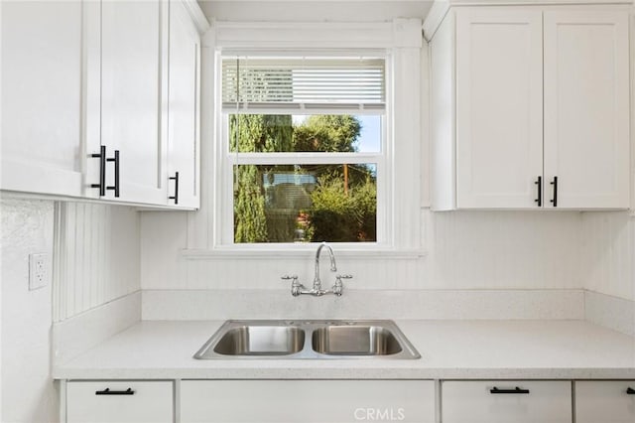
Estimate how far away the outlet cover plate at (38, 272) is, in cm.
142.2
